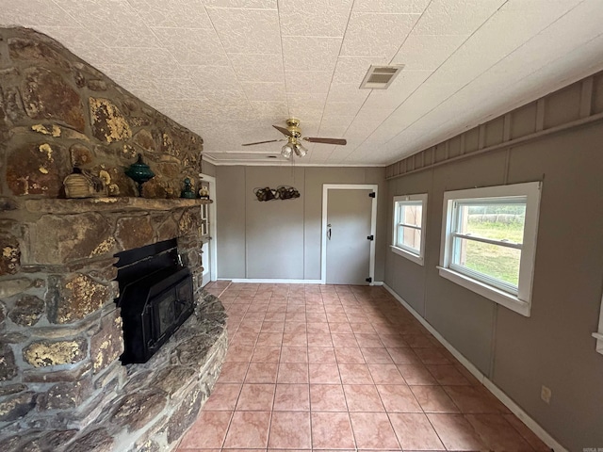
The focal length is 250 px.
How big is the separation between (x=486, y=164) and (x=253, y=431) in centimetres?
282

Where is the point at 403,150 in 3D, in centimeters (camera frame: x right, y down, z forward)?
(141, -105, 344)

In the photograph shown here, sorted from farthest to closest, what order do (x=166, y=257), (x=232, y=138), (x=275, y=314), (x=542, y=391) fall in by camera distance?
1. (x=275, y=314)
2. (x=232, y=138)
3. (x=166, y=257)
4. (x=542, y=391)

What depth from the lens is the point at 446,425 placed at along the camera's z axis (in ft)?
5.85

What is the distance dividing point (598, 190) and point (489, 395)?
5.73 ft

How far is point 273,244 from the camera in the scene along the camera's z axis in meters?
4.85

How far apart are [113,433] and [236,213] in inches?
149

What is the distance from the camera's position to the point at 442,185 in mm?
2895

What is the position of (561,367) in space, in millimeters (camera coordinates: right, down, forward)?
(1627, 889, 1562)

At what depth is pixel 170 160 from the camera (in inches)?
84.0

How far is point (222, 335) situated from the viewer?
224 centimetres

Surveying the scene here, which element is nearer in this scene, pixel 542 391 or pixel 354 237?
pixel 542 391

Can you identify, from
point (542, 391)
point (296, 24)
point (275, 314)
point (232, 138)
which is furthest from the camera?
point (275, 314)

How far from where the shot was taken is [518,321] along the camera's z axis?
1.88 m

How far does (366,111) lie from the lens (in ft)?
6.55

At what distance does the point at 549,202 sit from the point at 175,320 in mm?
2865

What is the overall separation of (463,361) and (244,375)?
6.97 ft

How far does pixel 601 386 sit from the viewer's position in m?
1.35

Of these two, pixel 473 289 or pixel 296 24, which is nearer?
pixel 296 24

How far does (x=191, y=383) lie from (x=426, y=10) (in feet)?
7.77

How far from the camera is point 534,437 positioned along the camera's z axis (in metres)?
1.68

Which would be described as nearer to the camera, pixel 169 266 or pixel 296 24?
pixel 296 24

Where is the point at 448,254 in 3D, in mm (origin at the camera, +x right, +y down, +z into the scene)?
(1640, 322, 2789)
